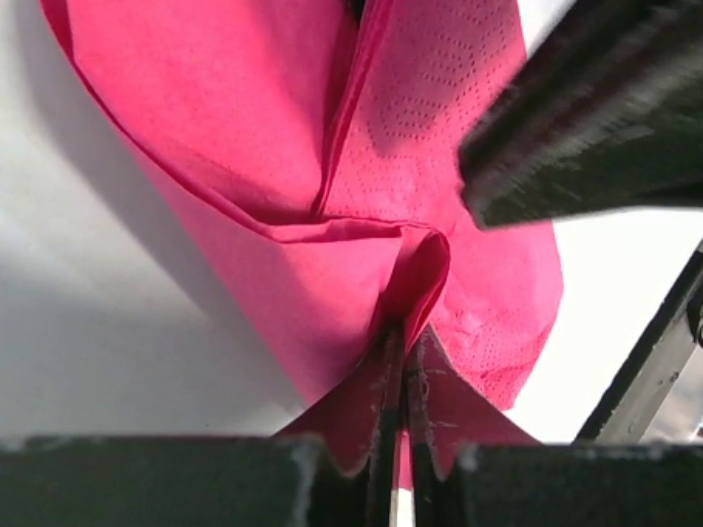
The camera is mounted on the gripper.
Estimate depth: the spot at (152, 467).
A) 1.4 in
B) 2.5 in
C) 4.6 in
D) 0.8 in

A) 1.4 in

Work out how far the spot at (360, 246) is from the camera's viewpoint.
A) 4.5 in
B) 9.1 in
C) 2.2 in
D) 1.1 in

A) 4.5 in

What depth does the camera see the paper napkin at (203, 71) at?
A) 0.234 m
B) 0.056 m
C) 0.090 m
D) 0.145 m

C) 0.090 m

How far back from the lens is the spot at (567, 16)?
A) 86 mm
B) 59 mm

A) 86 mm

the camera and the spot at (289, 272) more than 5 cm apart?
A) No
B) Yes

B) Yes

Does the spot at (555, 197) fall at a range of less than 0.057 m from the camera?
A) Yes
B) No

B) No

